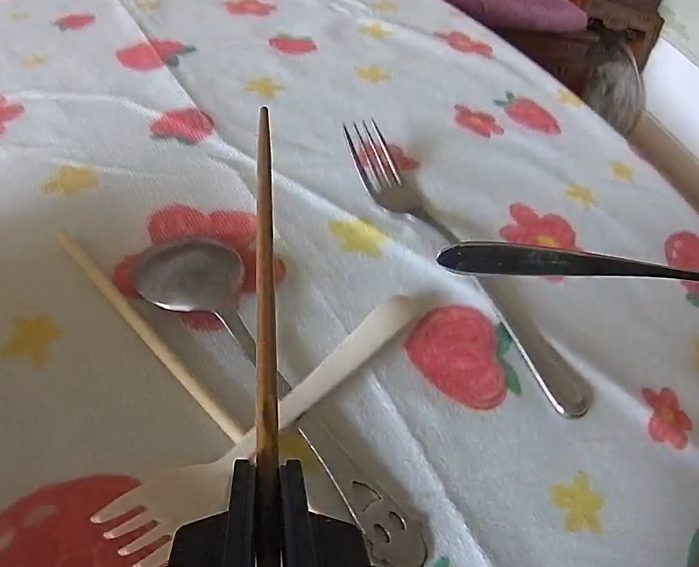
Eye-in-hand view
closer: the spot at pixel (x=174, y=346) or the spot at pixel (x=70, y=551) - The spot at pixel (x=70, y=551).
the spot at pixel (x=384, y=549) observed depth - 15.8 cm.
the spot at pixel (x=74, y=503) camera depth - 14.5 cm.
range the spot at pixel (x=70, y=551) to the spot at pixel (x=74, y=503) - 1.6 cm.
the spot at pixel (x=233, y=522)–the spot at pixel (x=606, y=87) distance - 175.5 cm.
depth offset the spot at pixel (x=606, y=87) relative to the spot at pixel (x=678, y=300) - 119.9 cm.
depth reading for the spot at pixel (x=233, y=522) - 9.0 cm.
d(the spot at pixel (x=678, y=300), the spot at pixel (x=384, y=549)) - 23.7 cm.
